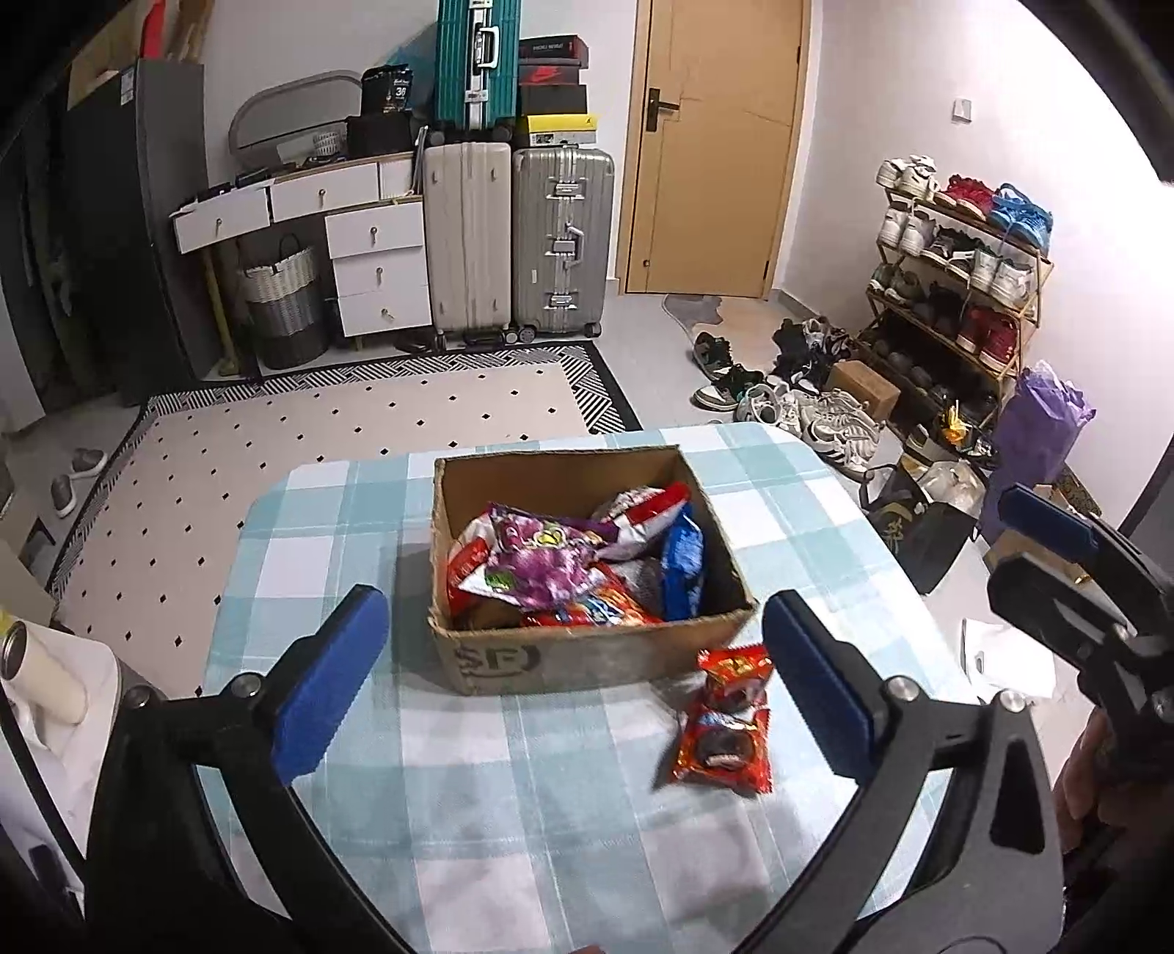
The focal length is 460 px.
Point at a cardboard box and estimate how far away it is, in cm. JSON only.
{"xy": [503, 657], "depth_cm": 30.7}
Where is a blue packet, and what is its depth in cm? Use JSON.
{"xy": [682, 561], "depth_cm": 35.7}
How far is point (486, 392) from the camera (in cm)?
171.7
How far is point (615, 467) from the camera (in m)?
0.418
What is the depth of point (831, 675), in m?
0.076
